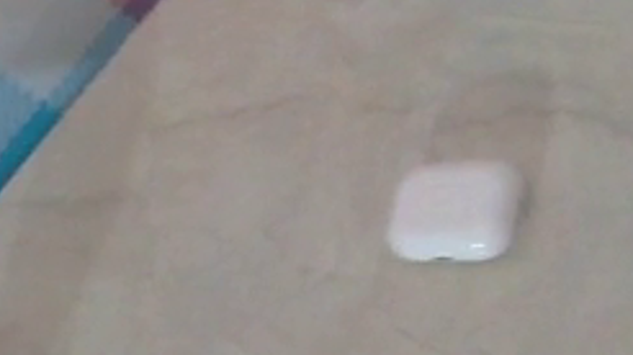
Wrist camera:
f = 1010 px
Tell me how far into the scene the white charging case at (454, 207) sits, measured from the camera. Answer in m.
The camera is 0.426 metres from the white charging case at (454, 207).
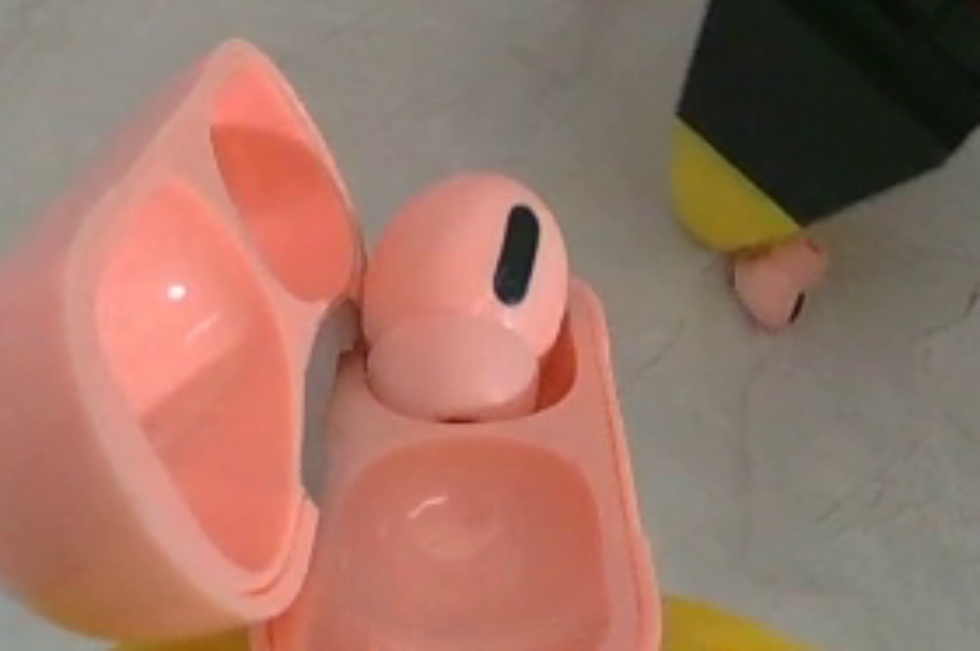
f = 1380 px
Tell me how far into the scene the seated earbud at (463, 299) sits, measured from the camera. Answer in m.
The camera is 0.088 metres from the seated earbud at (463, 299).
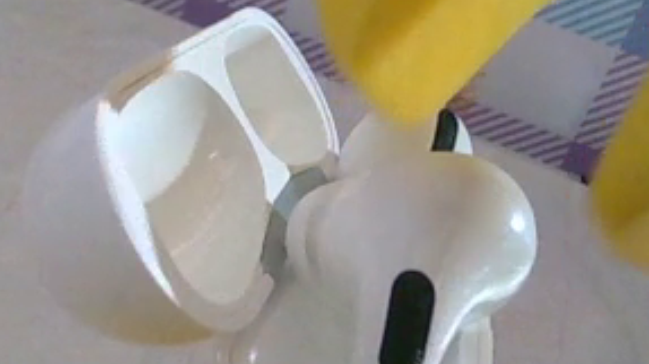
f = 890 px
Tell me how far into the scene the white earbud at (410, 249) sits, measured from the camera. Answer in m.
The camera is 0.066 metres from the white earbud at (410, 249).
